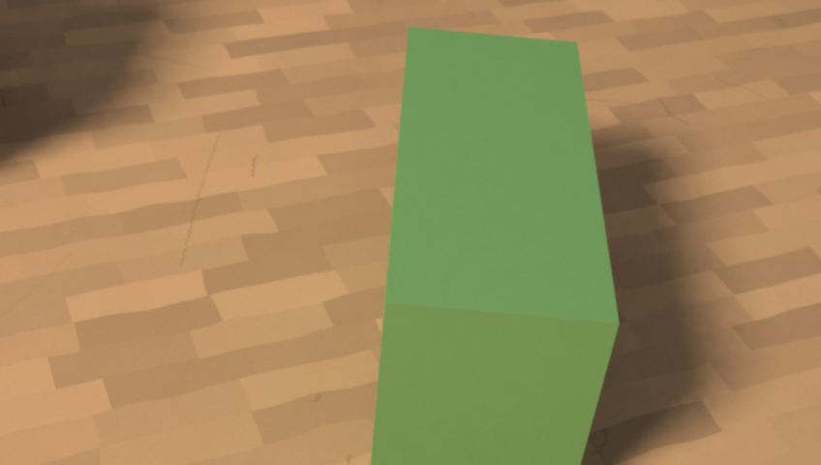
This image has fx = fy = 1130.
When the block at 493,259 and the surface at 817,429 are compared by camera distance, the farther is the surface at 817,429.
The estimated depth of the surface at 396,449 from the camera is 227 millimetres.
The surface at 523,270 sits 212 millimetres from the camera.
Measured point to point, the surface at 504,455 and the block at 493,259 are 42 millimetres apart.
